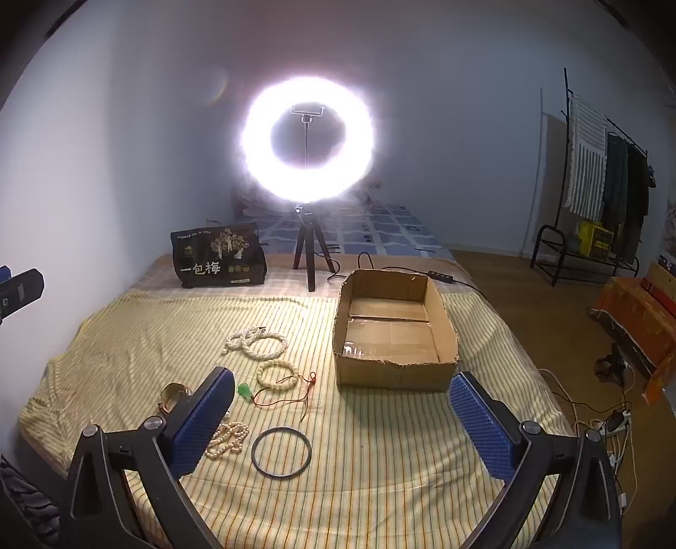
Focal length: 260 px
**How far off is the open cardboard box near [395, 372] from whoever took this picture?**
30.9 cm.

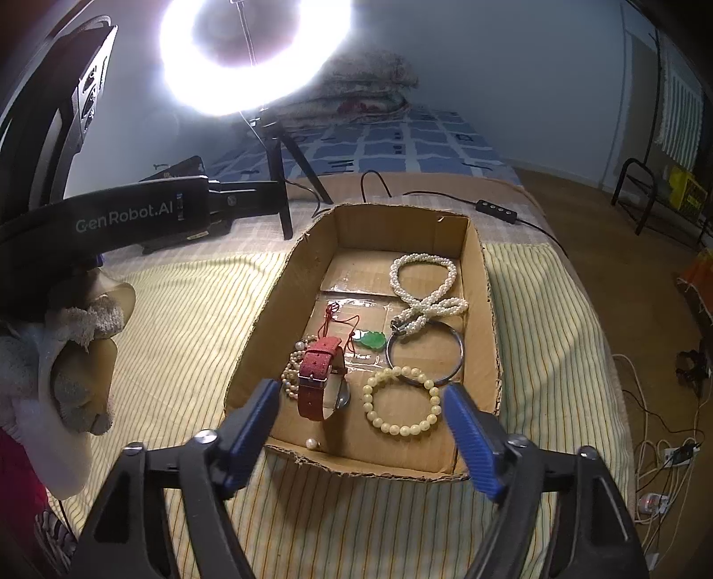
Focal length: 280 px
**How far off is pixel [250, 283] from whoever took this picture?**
32.4 cm.

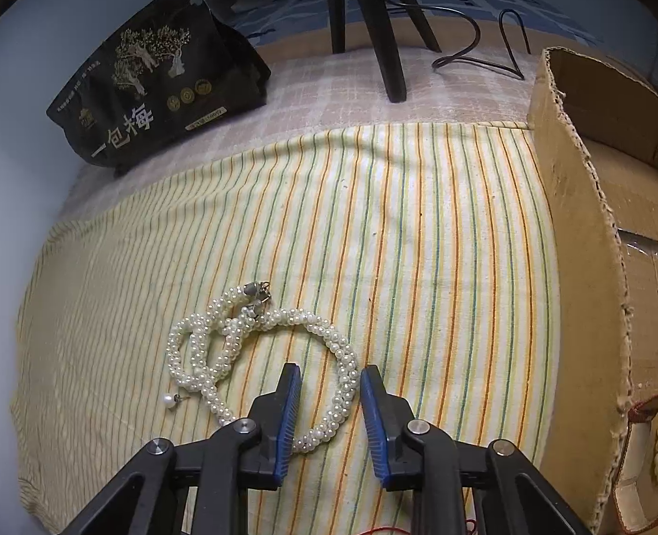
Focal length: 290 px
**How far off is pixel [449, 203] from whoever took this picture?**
13.6 cm.

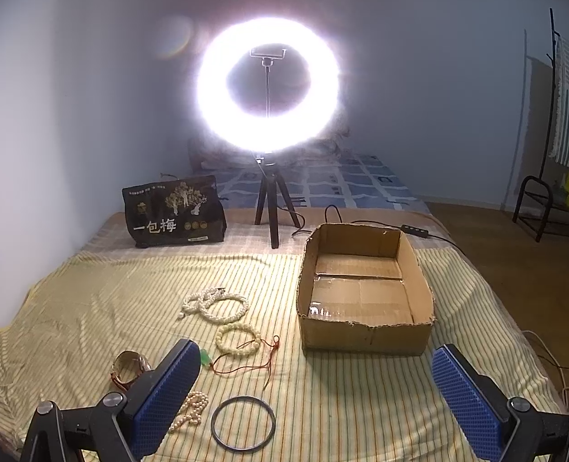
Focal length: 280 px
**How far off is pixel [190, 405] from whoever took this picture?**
26.2 cm.

